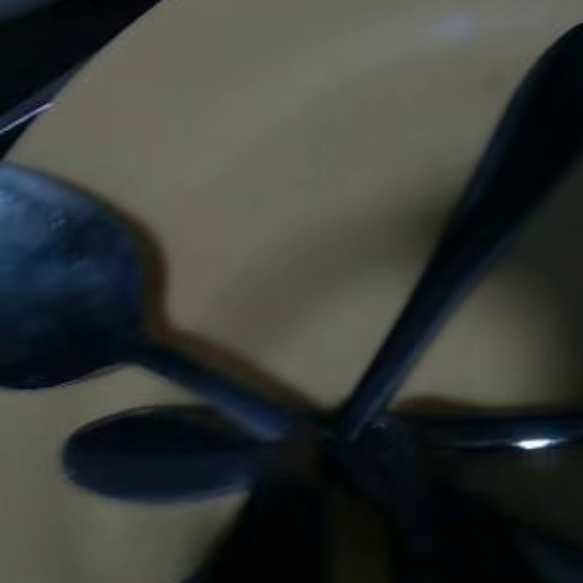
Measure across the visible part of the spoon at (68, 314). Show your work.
Actual size ~ 3.2 cm
Edges: (53, 385), (93, 197)
Size in pixels = sqrt((93 - 53)**2 + (385 - 197)**2) = 192 px
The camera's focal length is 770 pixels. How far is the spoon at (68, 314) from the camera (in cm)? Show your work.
Depth = focal length * actual size / size in pixels = 770 * 3.2 / 192 = 12.8 cm
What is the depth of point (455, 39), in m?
0.139
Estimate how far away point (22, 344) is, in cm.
12.1
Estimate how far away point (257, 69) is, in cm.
14.6
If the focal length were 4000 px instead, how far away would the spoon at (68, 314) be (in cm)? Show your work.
Depth = focal length * actual size / size in pixels = 4000 * 3.2 / 192 = 66.7 cm
